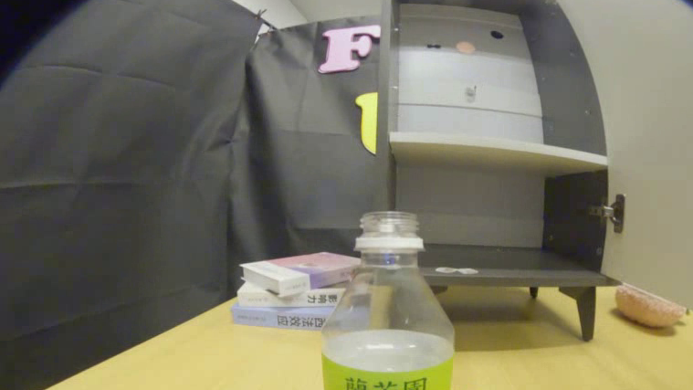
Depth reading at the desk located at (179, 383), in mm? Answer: 264 mm
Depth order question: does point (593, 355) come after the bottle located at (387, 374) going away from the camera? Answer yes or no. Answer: Yes
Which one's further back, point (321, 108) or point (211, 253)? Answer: Point (321, 108)
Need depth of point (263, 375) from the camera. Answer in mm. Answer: 310 mm
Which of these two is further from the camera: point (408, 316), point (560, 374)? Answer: Point (560, 374)
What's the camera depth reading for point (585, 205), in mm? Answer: 397 mm
